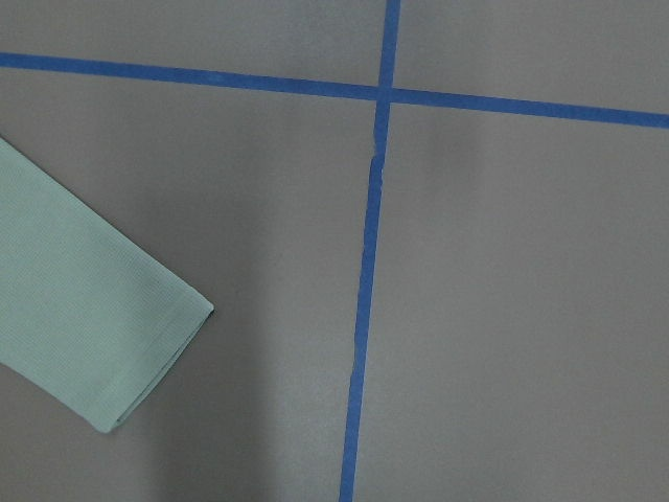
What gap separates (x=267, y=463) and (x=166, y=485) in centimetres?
7.7

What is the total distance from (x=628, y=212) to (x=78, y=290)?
408 mm

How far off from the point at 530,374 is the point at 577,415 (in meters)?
0.049

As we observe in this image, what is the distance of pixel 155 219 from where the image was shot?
350 mm

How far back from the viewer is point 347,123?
1.143ft

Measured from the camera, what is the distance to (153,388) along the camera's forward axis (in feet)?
1.175

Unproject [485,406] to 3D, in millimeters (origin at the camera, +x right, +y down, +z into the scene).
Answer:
(113, 118, 364)

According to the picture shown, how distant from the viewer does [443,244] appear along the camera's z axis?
1.166 ft

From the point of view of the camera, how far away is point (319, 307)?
357 mm

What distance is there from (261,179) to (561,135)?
221mm

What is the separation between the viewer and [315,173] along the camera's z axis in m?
0.350

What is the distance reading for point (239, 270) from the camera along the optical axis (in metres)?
0.354

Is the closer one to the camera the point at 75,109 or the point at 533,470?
the point at 75,109

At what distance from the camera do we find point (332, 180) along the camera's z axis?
1.151 ft

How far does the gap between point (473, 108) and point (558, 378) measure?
0.693 feet

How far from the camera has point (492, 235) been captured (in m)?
0.356

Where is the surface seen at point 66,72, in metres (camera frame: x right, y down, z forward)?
(-0.191, -0.126, 0.342)

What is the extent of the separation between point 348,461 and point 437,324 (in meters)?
0.124

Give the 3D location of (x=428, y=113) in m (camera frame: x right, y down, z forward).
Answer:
(0.067, -0.098, 0.349)

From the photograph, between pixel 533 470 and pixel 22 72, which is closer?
pixel 22 72
